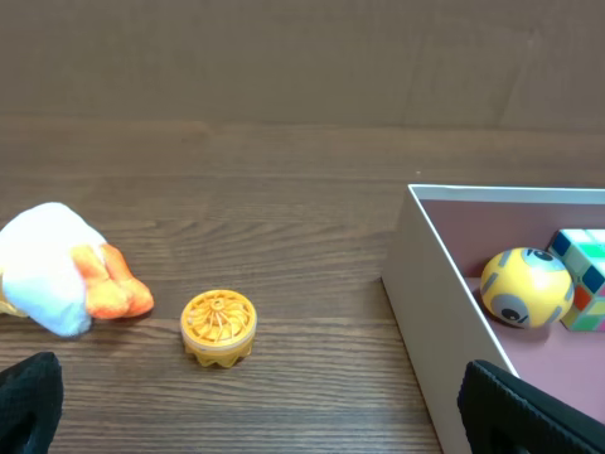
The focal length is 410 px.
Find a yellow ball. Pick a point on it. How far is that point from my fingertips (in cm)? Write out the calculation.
Where the fingertips would meet: at (260, 373), depth ≈ 9.5 cm
Yellow ball: at (527, 283), depth ≈ 27.7 cm
Ahead = object depth - fingertip depth = 27.7 - 9.5 = 18.2 cm
Right of the fingertips ≈ 18.0 cm
Down from the fingertips ≈ 0.3 cm
Straight-line distance = √(ahead² + right² + down²) = √(18.2² + 18.0² + 0.3²) = 25.6 cm
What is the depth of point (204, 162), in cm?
49.9
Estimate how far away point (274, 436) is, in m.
0.24
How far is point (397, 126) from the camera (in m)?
0.61
